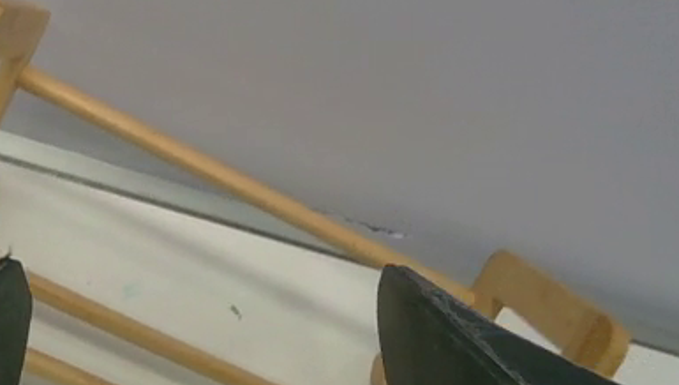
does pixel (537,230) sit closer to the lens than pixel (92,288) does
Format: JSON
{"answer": false}

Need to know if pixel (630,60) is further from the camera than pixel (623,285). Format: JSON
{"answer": false}

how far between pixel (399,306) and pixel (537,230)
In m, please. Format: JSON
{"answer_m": 0.578}

